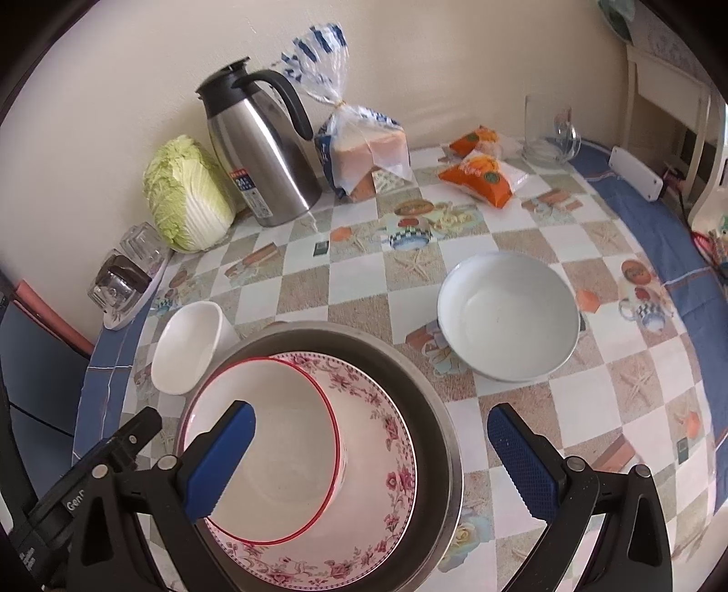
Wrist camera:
white square bowl (x, y)	x=185, y=346
farther of the pink floral plate at pixel x=392, y=456 and the spot at pixel x=272, y=277	spot at pixel x=272, y=277
viewer distance to the white round bowl at pixel x=509, y=319 (m)	0.222
red-rimmed white bowl position in the image	x=282, y=419
